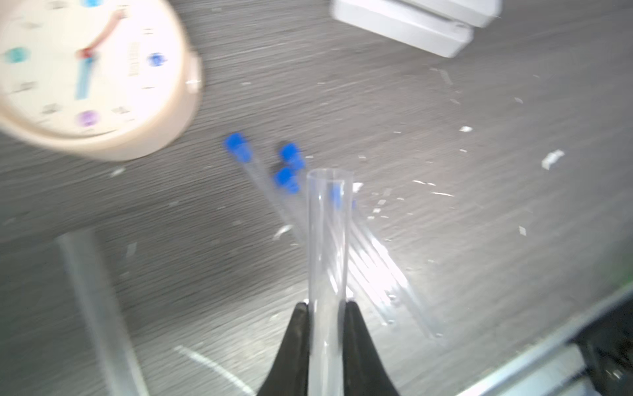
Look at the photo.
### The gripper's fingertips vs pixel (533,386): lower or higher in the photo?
The gripper's fingertips are higher in the photo.

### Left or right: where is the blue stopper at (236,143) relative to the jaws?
Going by the photo, left.

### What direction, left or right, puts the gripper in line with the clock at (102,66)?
I'm going with left.

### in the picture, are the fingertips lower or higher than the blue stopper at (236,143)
In the picture, the fingertips appear lower than the blue stopper at (236,143).

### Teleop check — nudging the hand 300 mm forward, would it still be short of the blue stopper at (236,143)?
no

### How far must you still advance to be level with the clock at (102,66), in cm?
9.6 cm along the approach axis.

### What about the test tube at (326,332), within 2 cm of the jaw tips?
yes

